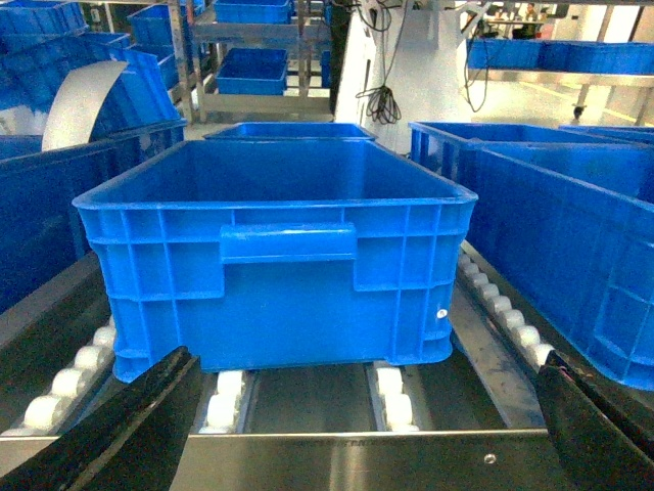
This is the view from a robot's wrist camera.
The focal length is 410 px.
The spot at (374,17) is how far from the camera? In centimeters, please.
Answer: 138.0
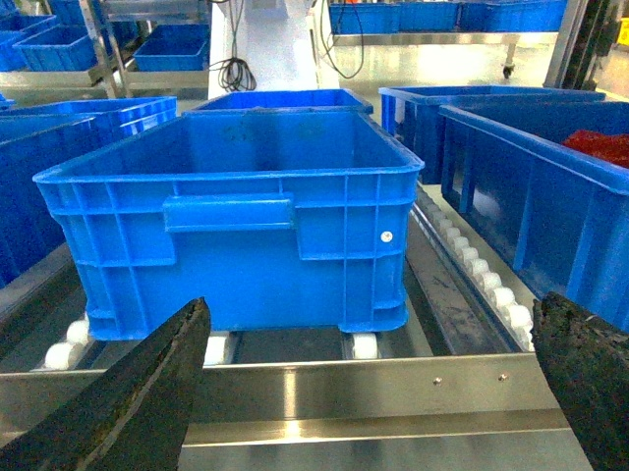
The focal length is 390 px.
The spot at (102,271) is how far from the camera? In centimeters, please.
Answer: 33.5
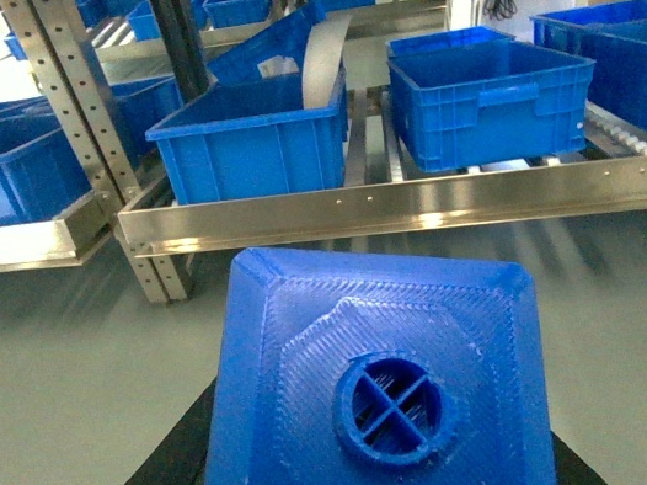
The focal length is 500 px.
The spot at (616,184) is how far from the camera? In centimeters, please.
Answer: 87.6
